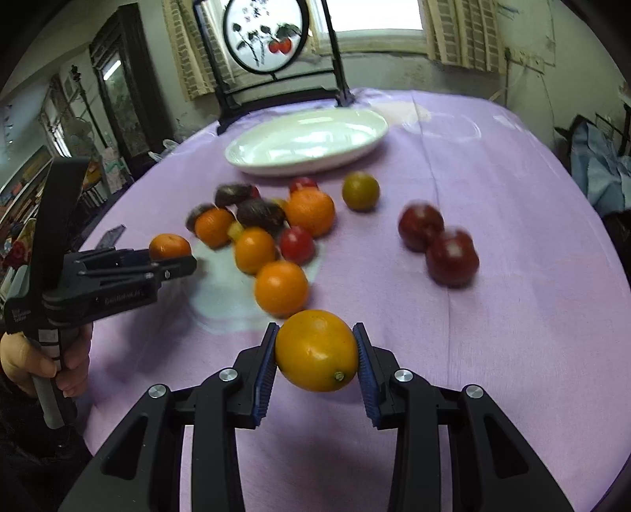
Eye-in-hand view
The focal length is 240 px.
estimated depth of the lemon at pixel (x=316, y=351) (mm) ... 88
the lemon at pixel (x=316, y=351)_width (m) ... 0.034
